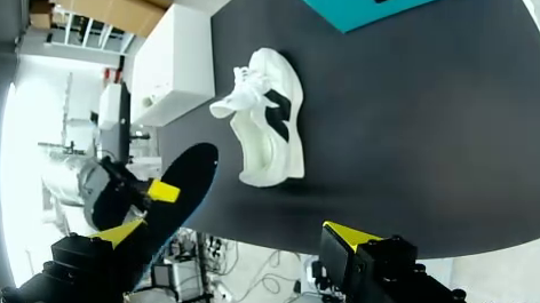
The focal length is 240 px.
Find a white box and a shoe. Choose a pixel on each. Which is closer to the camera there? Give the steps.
White box: at (172, 65), depth ≈ 61.5 cm
Shoe: at (263, 102), depth ≈ 43.4 cm
Depths: 43.4 < 61.5
Closer to the camera: shoe
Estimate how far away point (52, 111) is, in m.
3.640
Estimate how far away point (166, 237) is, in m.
0.280
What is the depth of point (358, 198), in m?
0.368
